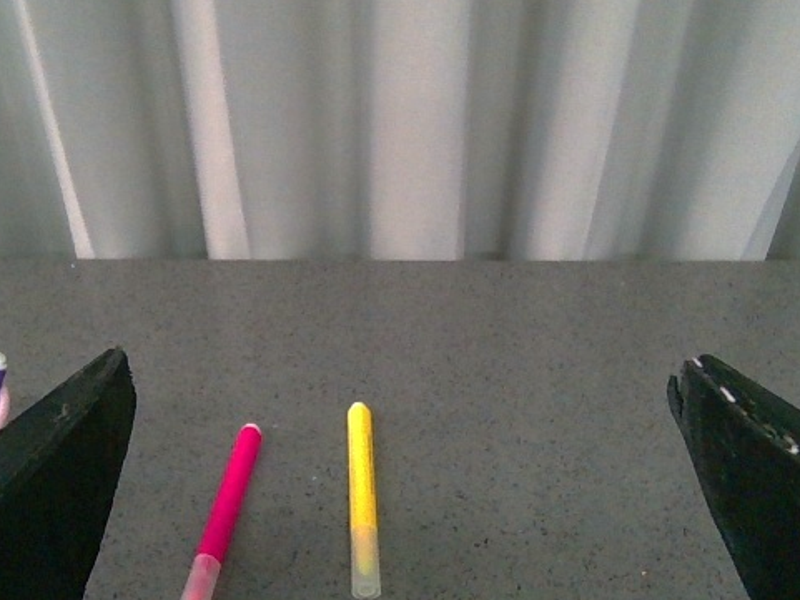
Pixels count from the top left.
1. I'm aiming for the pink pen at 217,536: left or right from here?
left
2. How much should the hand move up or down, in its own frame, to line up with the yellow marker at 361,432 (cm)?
down 26.9cm
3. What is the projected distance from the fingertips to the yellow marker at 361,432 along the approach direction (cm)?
~23.4cm
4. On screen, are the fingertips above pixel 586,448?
yep
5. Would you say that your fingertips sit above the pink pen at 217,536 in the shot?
yep
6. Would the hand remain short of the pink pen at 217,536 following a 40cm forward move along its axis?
nope
